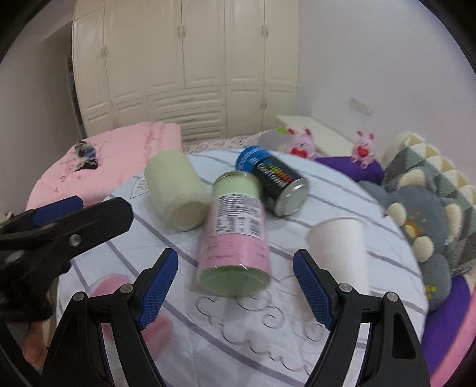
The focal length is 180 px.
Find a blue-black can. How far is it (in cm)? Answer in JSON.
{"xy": [274, 182], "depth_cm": 23.3}
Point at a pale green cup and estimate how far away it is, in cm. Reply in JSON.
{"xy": [175, 190], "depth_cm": 20.9}
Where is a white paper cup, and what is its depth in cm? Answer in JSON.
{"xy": [339, 247], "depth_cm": 14.6}
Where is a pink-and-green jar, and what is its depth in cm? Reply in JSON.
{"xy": [235, 238], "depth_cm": 15.3}
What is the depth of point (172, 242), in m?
0.224
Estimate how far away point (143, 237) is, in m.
0.227
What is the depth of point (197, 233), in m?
0.237
